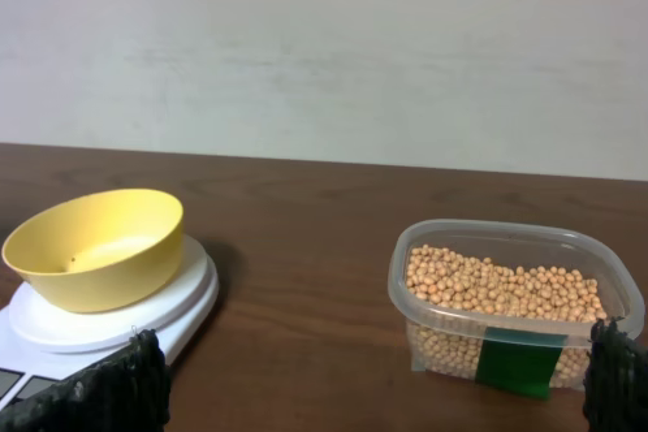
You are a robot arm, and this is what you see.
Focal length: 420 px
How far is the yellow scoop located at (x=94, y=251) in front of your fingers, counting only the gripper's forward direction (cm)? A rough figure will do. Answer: 23 cm
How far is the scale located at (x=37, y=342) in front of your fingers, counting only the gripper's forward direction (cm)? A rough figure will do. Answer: 15 cm
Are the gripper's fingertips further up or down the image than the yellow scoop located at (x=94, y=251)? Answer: Down
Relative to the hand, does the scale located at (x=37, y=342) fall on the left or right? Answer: Left
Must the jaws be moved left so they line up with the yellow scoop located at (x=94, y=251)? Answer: Yes
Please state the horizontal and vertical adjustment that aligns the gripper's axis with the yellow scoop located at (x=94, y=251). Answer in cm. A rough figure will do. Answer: 23 cm to the left, 9 cm down
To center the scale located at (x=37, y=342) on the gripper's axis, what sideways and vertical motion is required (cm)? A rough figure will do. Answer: 23 cm to the left, 12 cm down
